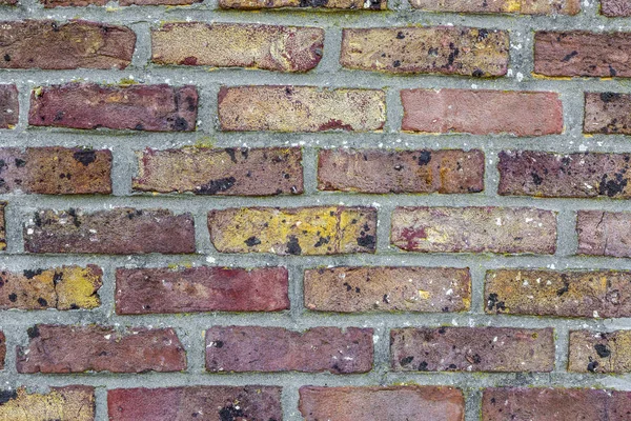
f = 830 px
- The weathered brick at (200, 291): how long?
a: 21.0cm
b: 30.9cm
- a
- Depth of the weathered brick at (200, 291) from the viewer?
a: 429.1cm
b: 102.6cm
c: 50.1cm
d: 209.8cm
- b
